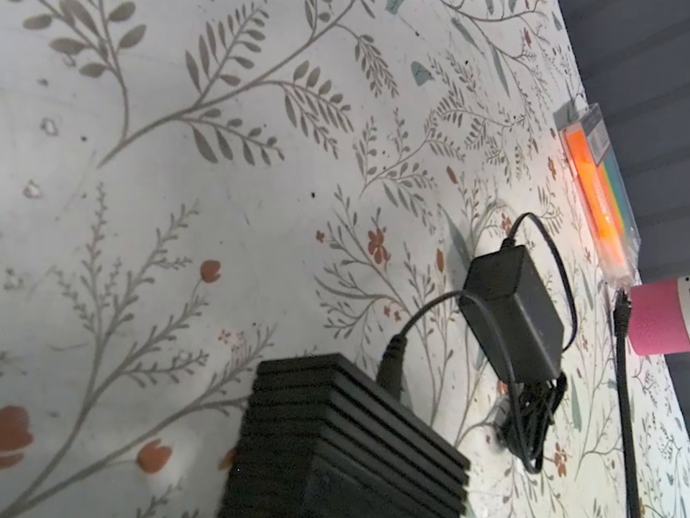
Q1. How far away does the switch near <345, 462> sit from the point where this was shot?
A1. 107 millimetres.

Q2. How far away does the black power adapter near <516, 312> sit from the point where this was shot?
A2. 218 millimetres.

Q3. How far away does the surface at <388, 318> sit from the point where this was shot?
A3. 181 millimetres.

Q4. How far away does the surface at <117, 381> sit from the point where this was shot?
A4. 95 millimetres.

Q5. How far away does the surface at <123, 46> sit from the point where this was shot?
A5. 116 millimetres.

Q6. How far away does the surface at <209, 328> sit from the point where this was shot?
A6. 117 millimetres.

